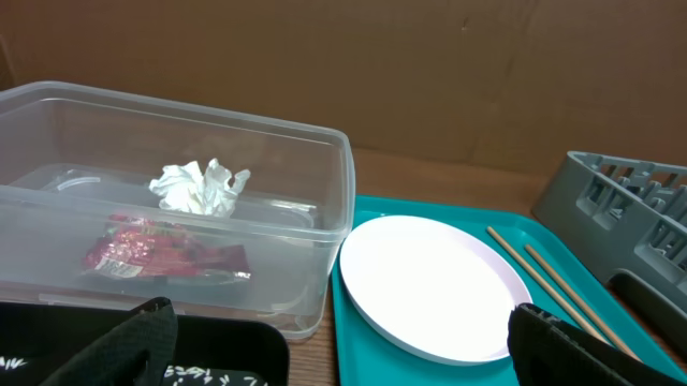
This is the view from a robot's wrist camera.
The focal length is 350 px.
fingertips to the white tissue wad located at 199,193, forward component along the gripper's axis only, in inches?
8.8
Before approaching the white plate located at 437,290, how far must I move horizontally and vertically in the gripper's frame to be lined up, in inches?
right by 3.6, down by 6.3
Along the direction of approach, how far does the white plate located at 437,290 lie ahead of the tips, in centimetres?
19.3
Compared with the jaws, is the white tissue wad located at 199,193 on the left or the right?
left
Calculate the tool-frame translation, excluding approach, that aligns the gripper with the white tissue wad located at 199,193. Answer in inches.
left by 5.4, down by 2.8
